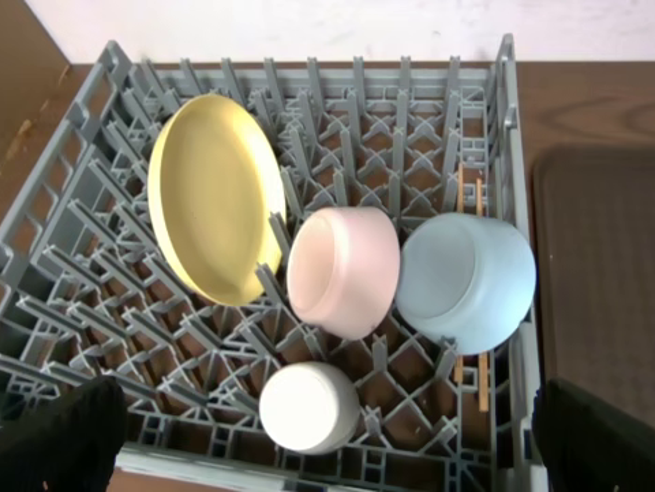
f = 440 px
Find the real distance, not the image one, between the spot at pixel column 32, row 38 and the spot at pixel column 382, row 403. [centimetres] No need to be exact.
I'd say 70 cm.
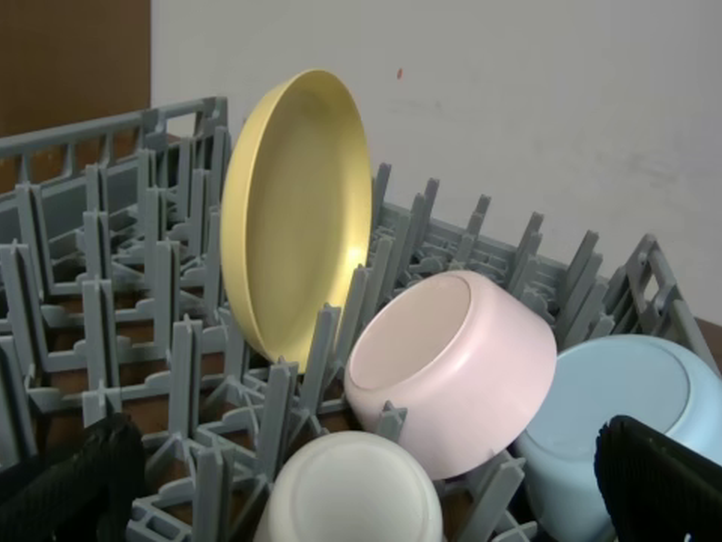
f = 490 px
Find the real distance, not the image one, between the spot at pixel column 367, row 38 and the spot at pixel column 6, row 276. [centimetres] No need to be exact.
I'd say 46 cm.
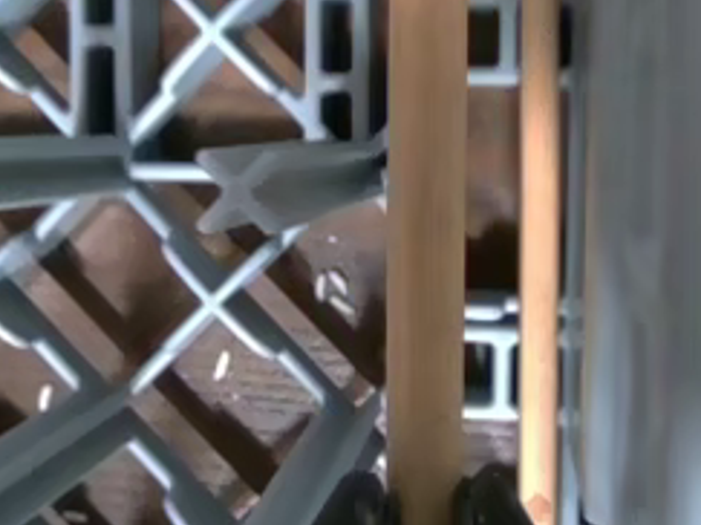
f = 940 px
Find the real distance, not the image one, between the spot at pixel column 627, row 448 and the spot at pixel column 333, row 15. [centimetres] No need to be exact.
I'd say 10 cm.
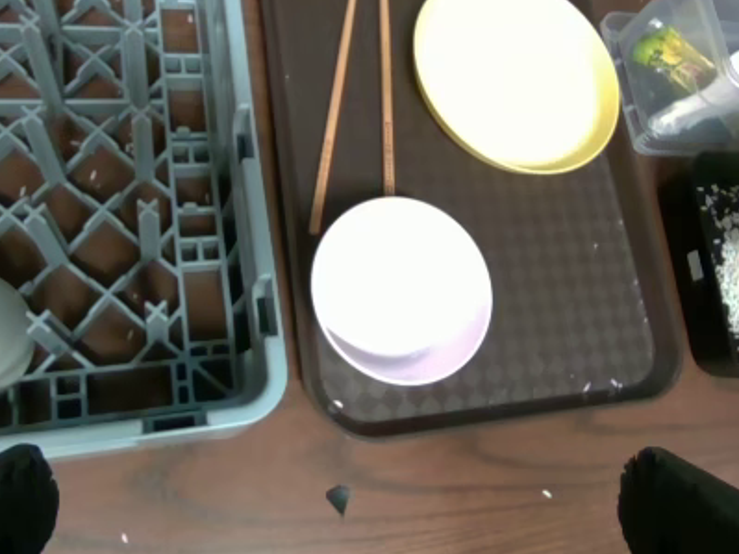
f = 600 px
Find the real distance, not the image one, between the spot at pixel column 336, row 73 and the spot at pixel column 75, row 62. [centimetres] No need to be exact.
I'd say 18 cm.
